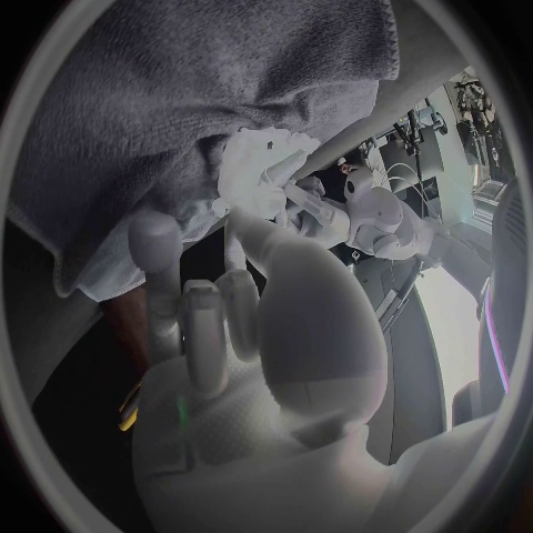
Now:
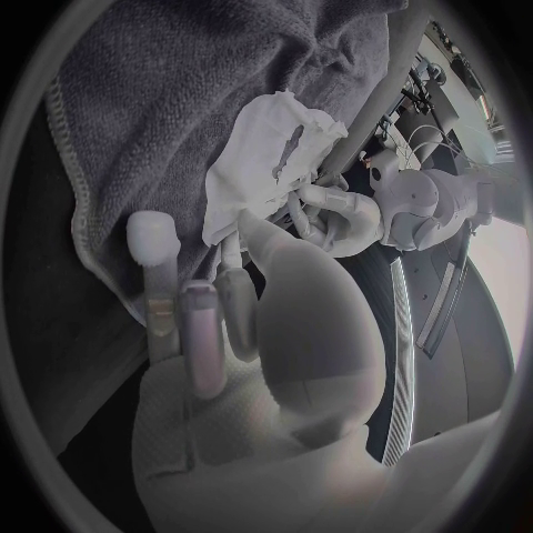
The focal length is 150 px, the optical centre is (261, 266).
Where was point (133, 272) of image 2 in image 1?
moved
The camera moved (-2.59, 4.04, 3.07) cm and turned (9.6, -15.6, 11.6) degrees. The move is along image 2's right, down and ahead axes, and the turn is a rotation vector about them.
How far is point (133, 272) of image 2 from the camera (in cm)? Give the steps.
Match in image 1: it moved, so can't triangulate
Estimated depth ≈ 7.3 cm
